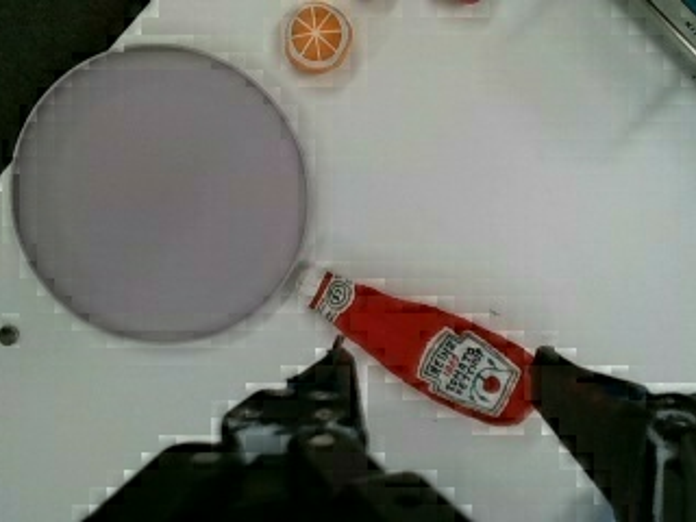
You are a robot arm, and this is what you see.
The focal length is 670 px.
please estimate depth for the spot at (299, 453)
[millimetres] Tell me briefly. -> 106 mm.
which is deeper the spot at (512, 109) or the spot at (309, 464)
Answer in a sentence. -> The spot at (512, 109) lies farther out.
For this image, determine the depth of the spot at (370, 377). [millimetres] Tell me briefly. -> Depth: 575 mm.
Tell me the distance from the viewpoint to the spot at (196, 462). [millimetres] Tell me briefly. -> Roughly 101 mm from the viewpoint.
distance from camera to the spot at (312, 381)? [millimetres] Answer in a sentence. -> The depth is 137 mm.
